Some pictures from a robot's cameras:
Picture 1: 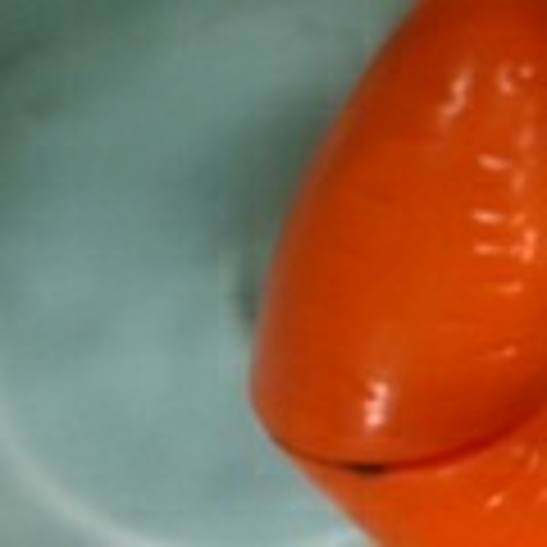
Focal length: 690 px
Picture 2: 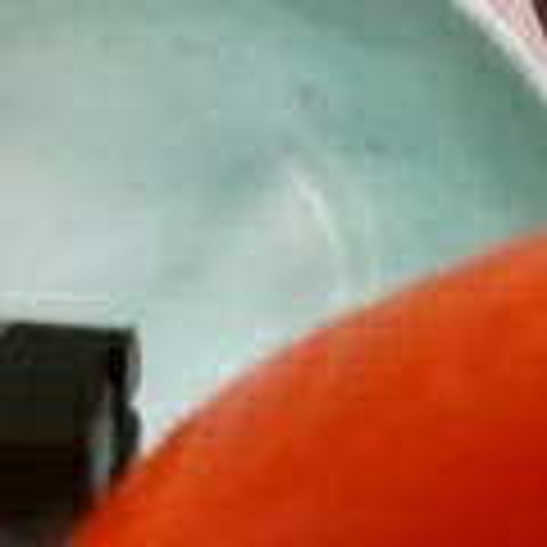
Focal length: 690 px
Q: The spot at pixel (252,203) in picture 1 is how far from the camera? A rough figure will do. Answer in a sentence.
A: The picture puts the spot at pixel (252,203) in picture 1 at a depth of 9 cm.
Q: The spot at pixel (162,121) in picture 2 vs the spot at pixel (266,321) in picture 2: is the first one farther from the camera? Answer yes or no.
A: No
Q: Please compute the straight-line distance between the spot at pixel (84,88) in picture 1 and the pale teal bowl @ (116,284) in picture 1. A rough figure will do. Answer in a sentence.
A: In the real scene, the spot at pixel (84,88) in picture 1 and the pale teal bowl @ (116,284) in picture 1 are separated by 3 cm, point to point.
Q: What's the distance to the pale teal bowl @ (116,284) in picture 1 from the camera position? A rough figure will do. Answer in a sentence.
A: Relative to the camera, the pale teal bowl @ (116,284) in picture 1 sits at a depth of 10 cm.
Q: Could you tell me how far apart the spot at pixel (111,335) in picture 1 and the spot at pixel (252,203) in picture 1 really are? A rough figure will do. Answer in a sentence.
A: A string stretched from the spot at pixel (111,335) in picture 1 to the spot at pixel (252,203) in picture 1 would measure 3 cm.
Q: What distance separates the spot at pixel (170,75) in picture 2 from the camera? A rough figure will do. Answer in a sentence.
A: The spot at pixel (170,75) in picture 2 appears at a camera distance of 11 cm.
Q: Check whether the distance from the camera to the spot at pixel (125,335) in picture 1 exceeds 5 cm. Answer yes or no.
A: Yes
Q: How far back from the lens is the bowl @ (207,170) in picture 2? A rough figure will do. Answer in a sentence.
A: Along the camera's viewing axis, the bowl @ (207,170) in picture 2 is 12 cm out.
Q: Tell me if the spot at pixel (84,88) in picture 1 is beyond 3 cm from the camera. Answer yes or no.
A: Yes
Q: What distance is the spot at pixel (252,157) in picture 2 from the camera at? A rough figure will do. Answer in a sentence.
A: From where the picture was taken, the spot at pixel (252,157) in picture 2 is about 12 cm away.
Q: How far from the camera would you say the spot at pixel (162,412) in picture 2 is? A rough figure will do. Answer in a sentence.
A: The depth at the spot at pixel (162,412) in picture 2 is 14 cm.
